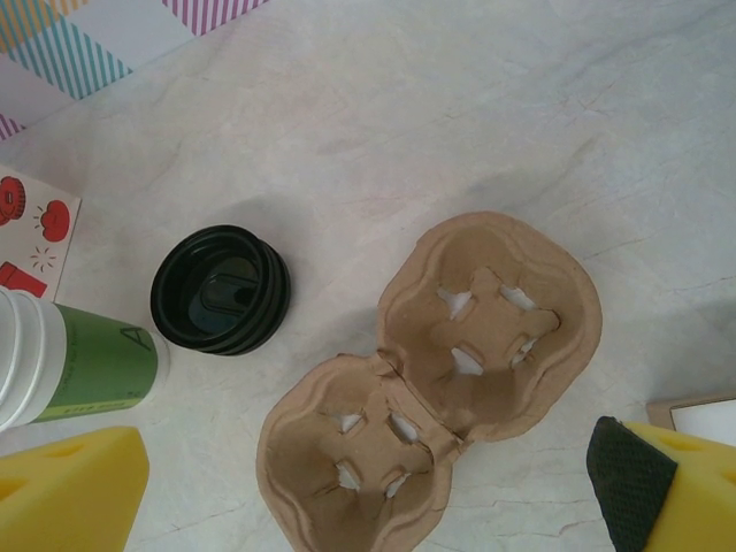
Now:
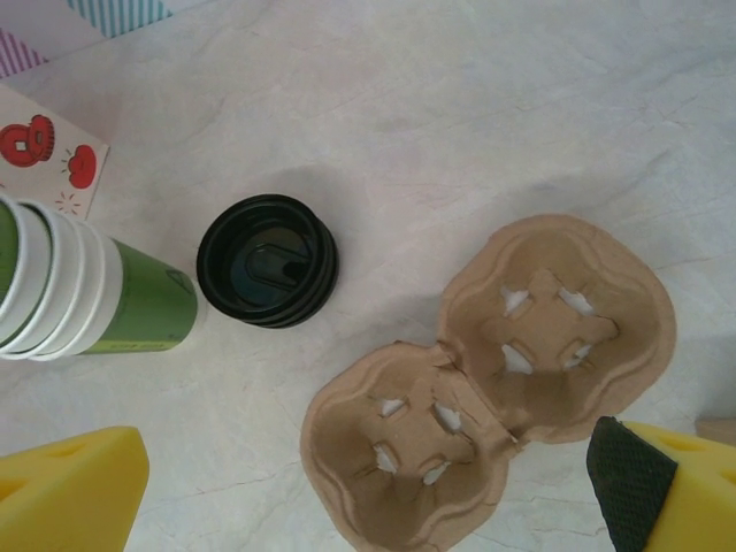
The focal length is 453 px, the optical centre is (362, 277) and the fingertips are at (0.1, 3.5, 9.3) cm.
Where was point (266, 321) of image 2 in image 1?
[219, 348]
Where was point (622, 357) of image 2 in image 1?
[556, 345]
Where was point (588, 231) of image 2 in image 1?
[507, 224]
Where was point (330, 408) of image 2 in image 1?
[283, 428]
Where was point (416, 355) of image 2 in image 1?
[357, 366]
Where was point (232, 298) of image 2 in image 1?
[187, 330]
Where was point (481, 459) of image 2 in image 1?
[434, 466]
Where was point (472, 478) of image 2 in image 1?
[424, 487]
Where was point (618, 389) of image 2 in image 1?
[551, 378]
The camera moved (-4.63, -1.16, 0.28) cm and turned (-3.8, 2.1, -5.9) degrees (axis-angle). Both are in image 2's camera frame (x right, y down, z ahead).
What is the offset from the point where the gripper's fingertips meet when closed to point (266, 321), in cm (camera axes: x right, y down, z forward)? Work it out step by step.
Match in image 1: (219, 348)
Lens distortion: small
Corrected for the turn = (219, 348) rotated by (3.8, -2.1, 5.9) degrees = (197, 302)
Disparity in x = 197 - 266 = -69 px
Pixels from centre = 197 - 362 = -165 px
Depth = (focal length × move right - pixels from centre × move ahead) / disparity = (453 × (-4.63) - (-165) × 0.28) / (-69) = (-2097.39 - (-46.2)) / (-69) = -2051.19 / (-69) = 29.7 cm
Right of the camera = (x - centre x) × depth / focal length = (266 - 362) × 29.7 / 453 = -6.3 cm
Down from the camera = (y - centre y) × depth / focal length = (321 - 277) × 29.7 / 453 = 2.9 cm
Offset = (right, down, depth) - fingertips = (-6.3, 2.9, 29.7) - (0.1, 3.5, 9.3) = (-6.4, -0.6, 20.4) cm
Is that point where the fingertips would close? no
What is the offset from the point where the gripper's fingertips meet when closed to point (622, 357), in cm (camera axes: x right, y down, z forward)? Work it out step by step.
Match in image 1: (556, 345)
Lens distortion: small
Corrected for the turn = (556, 345) rotated by (3.8, -2.1, 5.9) degrees = (529, 332)
Disparity in x = 529 - 622 = -93 px
Pixels from centre = 529 - 362 = 167 px
Depth = (focal length × move right - pixels from centre × move ahead) / disparity = (453 × (-4.63) - 167 × 0.28) / (-93) = (-2097.39 - 46.76) / (-93) = -2144.15 / (-93) = 23.1 cm
Right of the camera = (x - centre x) × depth / focal length = (622 - 362) × 23.1 / 453 = 13.3 cm
Down from the camera = (y - centre y) × depth / focal length = (357 - 277) × 23.1 / 453 = 4.1 cm
Offset = (right, down, depth) - fingertips = (13.3, 4.1, 23.1) - (0.1, 3.5, 9.3) = (13.2, 0.6, 13.8) cm
Is that point where the fingertips would close? no
